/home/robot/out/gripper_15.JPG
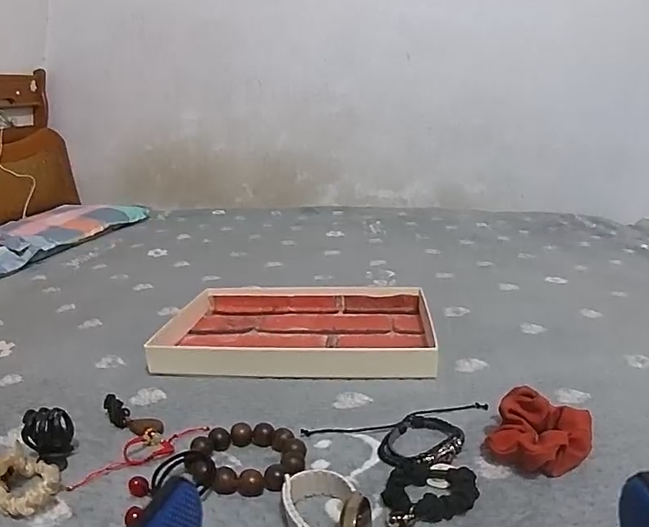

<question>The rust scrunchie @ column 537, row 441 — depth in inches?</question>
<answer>About 13.3in.</answer>
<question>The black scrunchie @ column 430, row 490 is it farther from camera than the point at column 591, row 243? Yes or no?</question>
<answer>No.</answer>
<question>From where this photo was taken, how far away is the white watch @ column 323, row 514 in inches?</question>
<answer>About 12.2in.</answer>
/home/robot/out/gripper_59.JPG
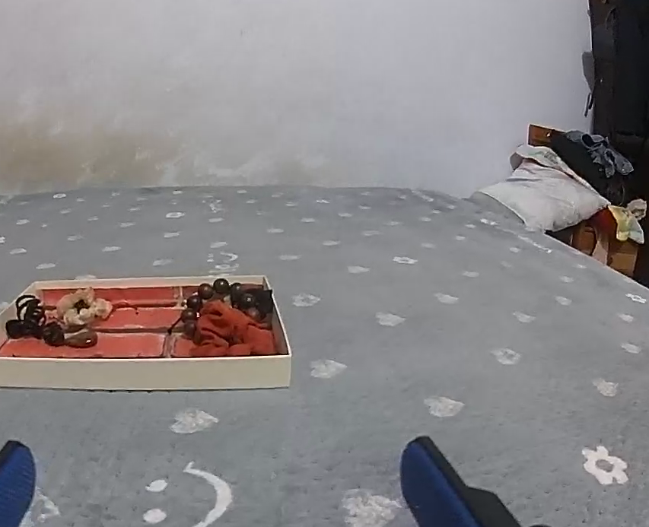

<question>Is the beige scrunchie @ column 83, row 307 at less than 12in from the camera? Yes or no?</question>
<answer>No.</answer>
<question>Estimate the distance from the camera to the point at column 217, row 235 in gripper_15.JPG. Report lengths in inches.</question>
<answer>About 54.1in.</answer>
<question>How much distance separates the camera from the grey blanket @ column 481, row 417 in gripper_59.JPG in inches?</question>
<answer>About 15.4in.</answer>
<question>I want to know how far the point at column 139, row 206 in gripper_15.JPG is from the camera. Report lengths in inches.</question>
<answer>About 65.4in.</answer>
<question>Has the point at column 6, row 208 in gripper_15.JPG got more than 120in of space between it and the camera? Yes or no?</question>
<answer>No.</answer>
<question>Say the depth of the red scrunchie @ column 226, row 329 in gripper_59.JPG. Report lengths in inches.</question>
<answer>About 17.5in.</answer>
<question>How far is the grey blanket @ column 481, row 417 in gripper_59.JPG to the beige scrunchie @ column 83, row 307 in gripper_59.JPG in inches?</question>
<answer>About 19.1in.</answer>
